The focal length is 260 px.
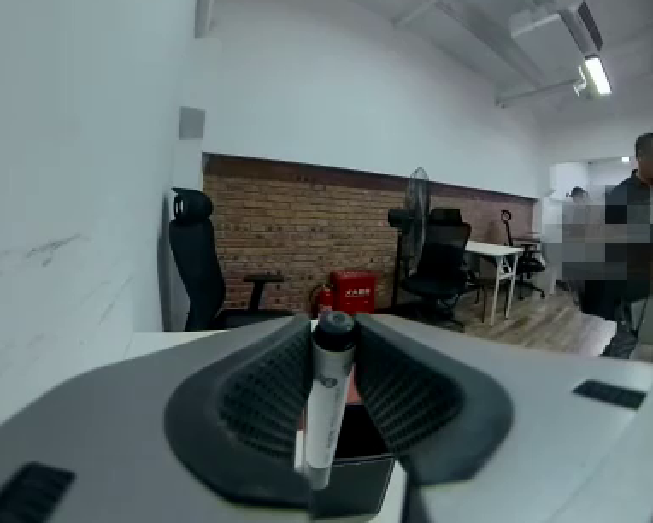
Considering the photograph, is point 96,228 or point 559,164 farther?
point 559,164

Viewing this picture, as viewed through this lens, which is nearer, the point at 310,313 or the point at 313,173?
the point at 313,173

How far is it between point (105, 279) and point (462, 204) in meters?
3.49

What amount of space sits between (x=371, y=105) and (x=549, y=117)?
446.8cm

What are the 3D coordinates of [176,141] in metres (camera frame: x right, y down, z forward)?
(-0.925, -0.689, 1.319)

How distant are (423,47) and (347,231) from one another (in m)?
2.28

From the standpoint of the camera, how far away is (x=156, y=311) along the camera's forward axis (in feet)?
3.10

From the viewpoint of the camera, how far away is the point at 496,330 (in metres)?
2.35

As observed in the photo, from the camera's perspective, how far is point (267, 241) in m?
1.98

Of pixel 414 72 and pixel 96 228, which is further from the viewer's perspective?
pixel 414 72

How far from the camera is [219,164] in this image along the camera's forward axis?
1684 mm

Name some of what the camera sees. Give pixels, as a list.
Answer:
- pen [327,388]

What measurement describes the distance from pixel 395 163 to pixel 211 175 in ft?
5.33

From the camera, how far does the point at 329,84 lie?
1763mm

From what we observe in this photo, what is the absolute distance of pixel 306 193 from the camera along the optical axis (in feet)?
6.70

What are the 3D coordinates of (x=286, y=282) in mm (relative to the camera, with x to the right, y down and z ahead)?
(-324, 178, 2128)

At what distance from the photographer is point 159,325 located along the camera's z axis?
1014mm

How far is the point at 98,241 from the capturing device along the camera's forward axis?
0.36 metres
